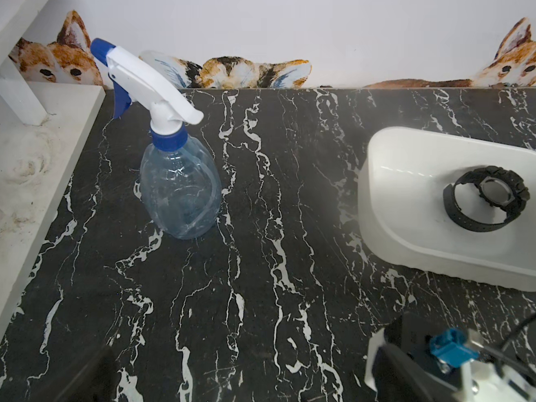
Q1. Based on this wrist cam shot, is the spray bottle at column 178, row 186 left of where the TCP is now? Write 1 for yes and 0 for no.
A1. 1

Q2. How far must the jaws travel forward to reach the level of the spray bottle at column 178, row 186? Tell me briefly.
A2. 174mm from the fingertips.

Q3. How far is it, along the gripper's heading, from the fingertips to the black watch at column 486, row 196? Tell me briefly.
A3. Something like 246mm.

Q4. Work out how far left or right the black watch at column 486, row 196 is from the claw. Tell me briefly.
A4. That's 301mm to the right.

Q5. Figure out the distance from the fingertips to the white storage box at column 409, row 168. Tell me briefly.
A5. About 361mm from the white storage box at column 409, row 168.

